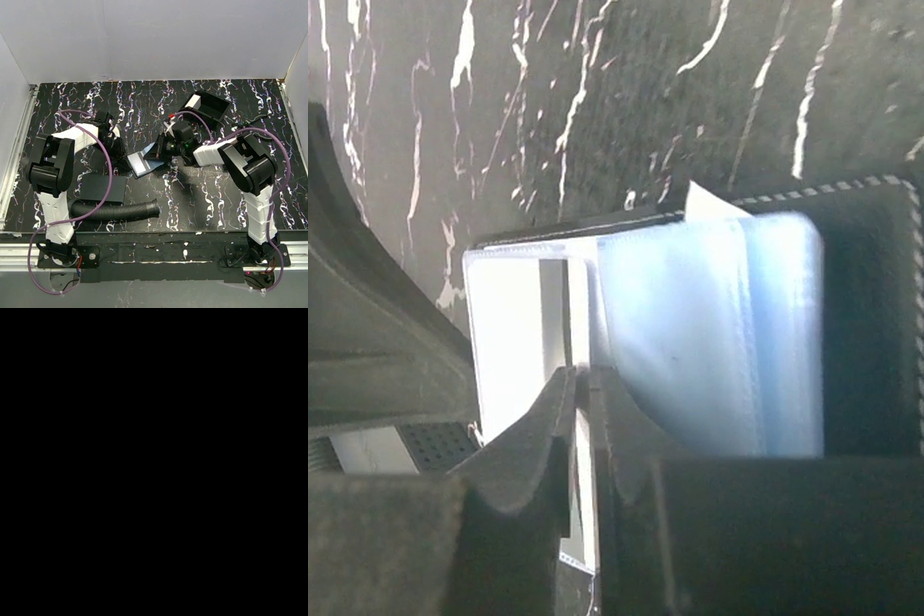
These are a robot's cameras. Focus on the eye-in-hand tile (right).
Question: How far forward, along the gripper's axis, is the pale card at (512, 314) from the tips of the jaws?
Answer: 2.4 centimetres

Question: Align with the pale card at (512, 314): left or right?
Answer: left

